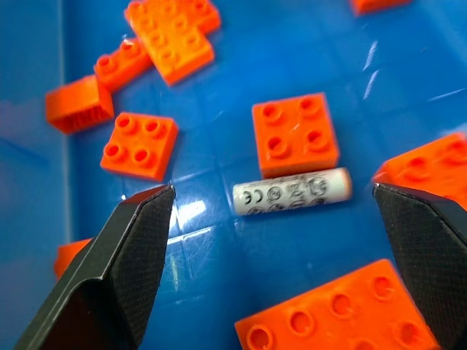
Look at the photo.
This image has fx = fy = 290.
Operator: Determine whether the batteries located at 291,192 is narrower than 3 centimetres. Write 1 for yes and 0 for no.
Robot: 1
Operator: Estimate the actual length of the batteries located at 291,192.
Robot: 5.0 centimetres
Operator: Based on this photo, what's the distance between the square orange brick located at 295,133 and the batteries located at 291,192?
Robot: 2.7 centimetres
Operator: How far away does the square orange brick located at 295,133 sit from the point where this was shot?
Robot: 12.7 centimetres
